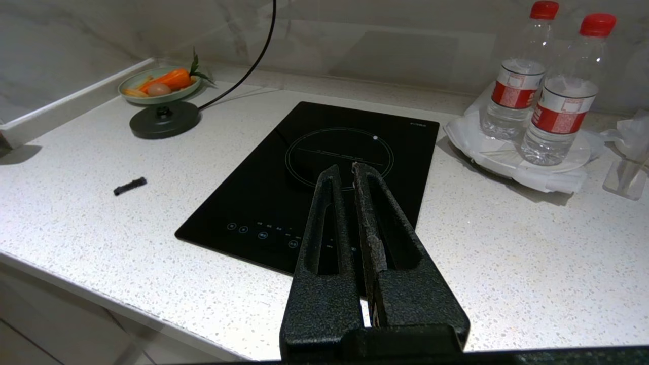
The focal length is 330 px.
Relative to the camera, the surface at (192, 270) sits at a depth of 40.2 cm.
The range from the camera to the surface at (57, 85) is 67.6 cm.
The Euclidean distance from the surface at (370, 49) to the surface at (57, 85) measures 65.5 cm.
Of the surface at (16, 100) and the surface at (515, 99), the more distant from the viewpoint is the surface at (16, 100).
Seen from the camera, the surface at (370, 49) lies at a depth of 67.6 cm.
